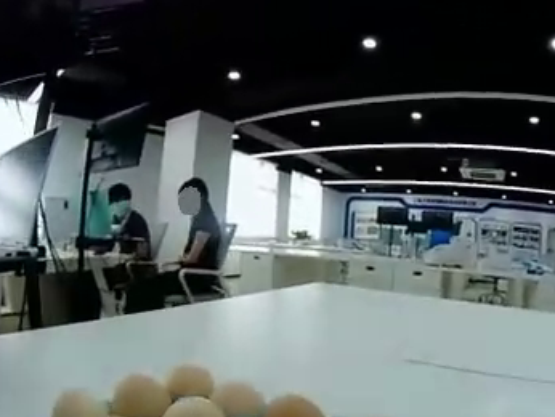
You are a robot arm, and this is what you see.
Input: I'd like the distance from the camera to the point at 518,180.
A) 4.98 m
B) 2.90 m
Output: A
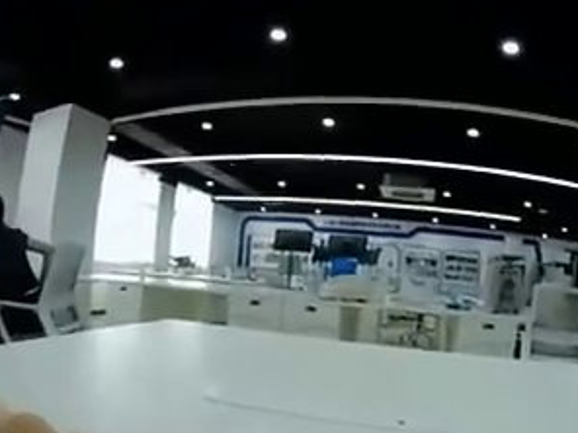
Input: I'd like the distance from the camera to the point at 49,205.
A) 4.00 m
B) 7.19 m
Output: A
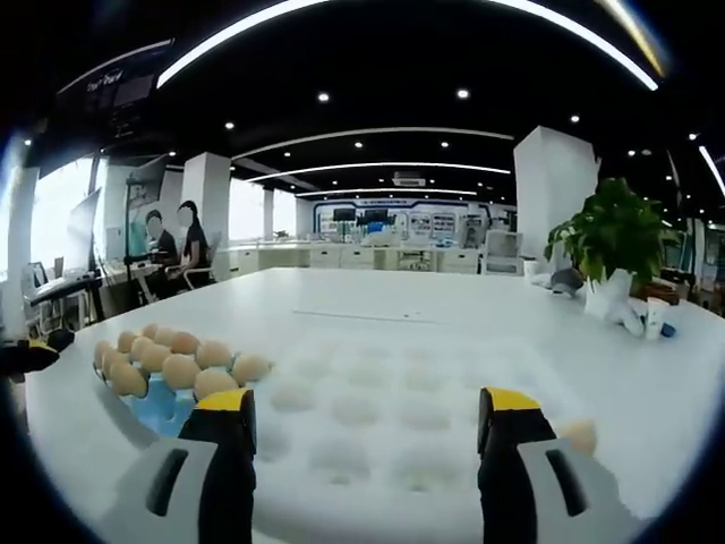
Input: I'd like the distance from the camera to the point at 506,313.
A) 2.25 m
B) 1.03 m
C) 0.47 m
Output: C
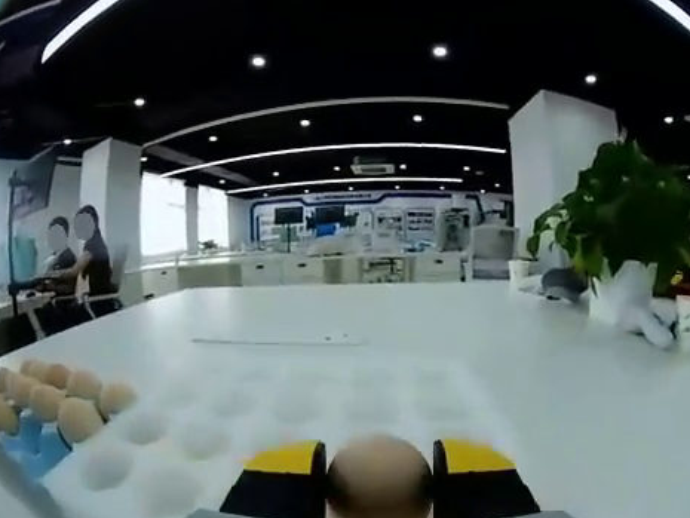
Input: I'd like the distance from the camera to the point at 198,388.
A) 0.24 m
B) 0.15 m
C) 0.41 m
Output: A
